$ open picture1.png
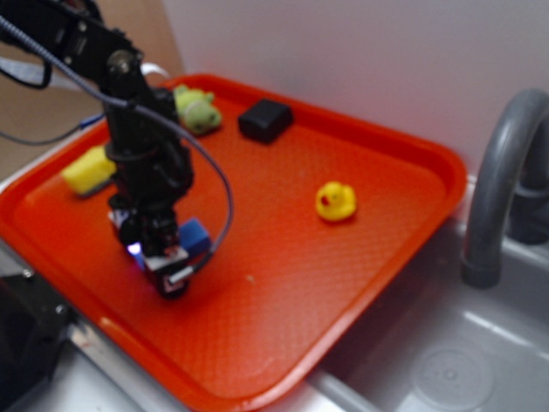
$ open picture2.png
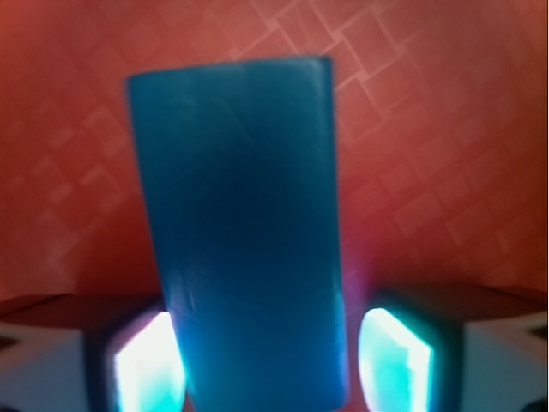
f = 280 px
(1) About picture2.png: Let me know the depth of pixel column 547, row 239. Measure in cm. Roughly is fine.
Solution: approx. 6 centimetres
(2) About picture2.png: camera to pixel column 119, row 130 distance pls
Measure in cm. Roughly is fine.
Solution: approx. 6 centimetres
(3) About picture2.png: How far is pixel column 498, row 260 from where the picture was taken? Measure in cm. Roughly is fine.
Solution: approx. 6 centimetres
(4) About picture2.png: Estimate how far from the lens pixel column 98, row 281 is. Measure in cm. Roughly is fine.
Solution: approx. 7 centimetres
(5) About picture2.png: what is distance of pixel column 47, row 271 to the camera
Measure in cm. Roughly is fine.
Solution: approx. 7 centimetres
